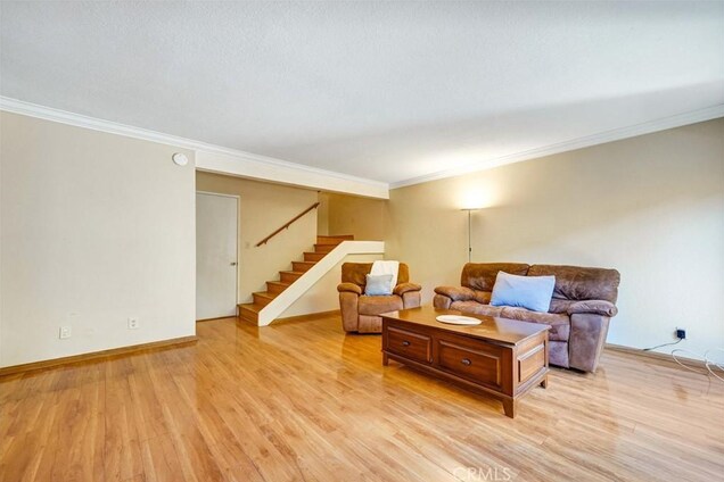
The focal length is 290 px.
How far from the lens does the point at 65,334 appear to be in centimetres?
282

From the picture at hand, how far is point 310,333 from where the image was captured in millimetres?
3871

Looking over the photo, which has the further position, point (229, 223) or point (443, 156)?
point (229, 223)

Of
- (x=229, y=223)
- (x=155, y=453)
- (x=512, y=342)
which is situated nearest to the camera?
(x=155, y=453)

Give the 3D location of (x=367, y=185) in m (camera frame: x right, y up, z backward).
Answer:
(0.10, 1.02, -5.47)

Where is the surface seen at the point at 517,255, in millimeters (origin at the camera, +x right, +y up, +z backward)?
(2110, -194, -3987)

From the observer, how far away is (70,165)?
2858 millimetres

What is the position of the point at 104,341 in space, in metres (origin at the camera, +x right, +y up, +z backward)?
(-2.61, -1.02, -3.00)

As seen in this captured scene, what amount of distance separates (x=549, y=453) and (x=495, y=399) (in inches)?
22.5

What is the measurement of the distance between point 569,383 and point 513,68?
2496 millimetres

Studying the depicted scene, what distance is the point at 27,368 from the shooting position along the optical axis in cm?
263

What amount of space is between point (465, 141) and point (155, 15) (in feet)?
9.98

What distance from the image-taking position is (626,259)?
3.15 m

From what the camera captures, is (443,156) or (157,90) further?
(443,156)

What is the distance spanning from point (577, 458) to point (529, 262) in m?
2.70

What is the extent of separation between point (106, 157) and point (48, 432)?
2.49 meters

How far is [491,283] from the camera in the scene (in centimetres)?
374

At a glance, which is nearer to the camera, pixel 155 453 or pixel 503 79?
pixel 155 453

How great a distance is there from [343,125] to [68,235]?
9.40ft

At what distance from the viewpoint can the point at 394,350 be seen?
2.71 metres

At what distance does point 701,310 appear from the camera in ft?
9.01

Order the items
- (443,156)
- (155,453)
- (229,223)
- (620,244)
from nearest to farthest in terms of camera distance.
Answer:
(155,453)
(620,244)
(443,156)
(229,223)

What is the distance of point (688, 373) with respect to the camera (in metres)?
2.57
